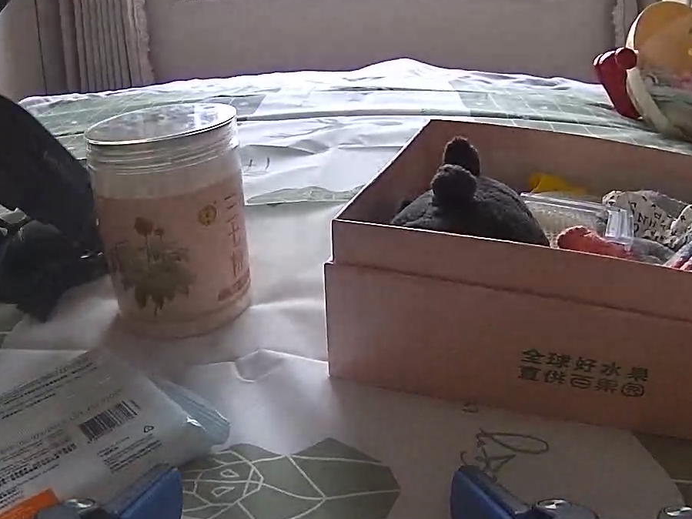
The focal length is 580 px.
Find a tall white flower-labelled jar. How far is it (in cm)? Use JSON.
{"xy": [168, 171], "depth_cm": 23.4}
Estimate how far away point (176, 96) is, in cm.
97.5
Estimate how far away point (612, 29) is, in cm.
170.9
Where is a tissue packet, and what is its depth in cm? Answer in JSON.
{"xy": [86, 428], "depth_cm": 18.9}
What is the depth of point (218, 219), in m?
0.26
